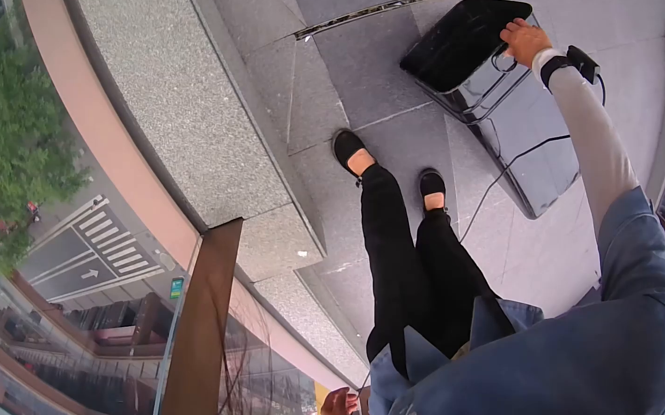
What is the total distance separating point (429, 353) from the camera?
15.89 inches

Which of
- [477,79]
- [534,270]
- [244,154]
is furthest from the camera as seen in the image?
[534,270]

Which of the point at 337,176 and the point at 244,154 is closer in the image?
the point at 244,154

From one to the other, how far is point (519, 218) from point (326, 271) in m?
0.903

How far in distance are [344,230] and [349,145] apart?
34.1 cm

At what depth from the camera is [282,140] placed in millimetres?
783

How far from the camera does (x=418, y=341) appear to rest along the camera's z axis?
0.423 meters

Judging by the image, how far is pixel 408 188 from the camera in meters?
0.926

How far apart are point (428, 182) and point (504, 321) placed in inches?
22.89

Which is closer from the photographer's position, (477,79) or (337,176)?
(477,79)

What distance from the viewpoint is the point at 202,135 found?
57.3cm

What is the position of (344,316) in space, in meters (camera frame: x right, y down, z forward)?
(0.064, 0.520, 1.301)

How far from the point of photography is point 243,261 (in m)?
0.802

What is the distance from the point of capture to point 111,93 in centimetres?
46.4

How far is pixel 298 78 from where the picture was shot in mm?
716

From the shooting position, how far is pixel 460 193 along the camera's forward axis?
0.992m

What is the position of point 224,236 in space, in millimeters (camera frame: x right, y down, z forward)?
(-266, 74, 676)

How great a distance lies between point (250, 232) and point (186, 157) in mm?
263

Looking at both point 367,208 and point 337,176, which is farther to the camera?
point 337,176

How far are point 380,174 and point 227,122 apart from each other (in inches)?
17.10

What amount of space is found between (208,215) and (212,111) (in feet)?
0.905

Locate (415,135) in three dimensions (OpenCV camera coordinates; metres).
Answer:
(0.255, -0.216, 0.830)

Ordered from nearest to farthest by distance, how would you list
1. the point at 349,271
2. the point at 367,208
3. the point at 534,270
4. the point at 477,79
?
the point at 477,79, the point at 367,208, the point at 349,271, the point at 534,270
